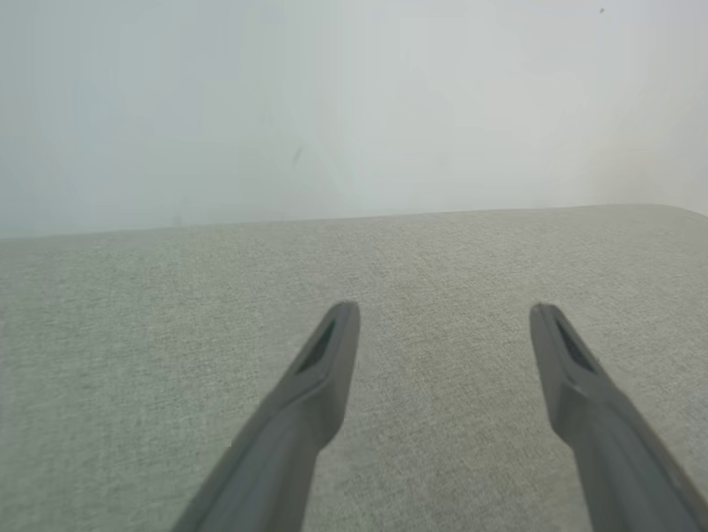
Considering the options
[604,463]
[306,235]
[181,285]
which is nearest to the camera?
[604,463]

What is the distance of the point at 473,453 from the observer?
14.2 centimetres

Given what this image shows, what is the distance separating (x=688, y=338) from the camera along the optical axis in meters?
0.210

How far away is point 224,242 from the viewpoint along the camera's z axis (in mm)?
284

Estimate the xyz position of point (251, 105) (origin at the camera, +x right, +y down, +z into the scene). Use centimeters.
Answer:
(-9.5, -15.6, 44.8)

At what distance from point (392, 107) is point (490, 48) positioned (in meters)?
0.141

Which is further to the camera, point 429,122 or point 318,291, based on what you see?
point 429,122

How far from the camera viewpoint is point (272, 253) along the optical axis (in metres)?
0.270

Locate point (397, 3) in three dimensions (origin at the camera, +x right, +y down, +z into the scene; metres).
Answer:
(0.046, -0.267, 0.450)

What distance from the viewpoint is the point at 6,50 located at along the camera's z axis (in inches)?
14.65

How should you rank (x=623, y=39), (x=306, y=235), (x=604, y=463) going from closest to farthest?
(x=604, y=463)
(x=306, y=235)
(x=623, y=39)

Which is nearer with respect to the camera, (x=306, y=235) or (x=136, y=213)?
(x=306, y=235)

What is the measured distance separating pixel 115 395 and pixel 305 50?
38.4cm

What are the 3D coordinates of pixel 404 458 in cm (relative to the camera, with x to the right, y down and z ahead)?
(1.7, 6.5, 13.9)

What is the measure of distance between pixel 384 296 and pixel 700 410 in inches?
6.39

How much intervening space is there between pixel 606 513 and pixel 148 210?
0.474 m

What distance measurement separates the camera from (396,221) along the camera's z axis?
34.8cm

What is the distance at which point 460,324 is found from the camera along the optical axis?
8.16 inches

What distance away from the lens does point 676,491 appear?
0.051 metres

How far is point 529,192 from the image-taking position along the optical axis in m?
0.618

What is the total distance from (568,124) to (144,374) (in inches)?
24.46

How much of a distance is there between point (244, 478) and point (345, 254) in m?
0.212

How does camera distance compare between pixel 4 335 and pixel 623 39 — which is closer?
pixel 4 335
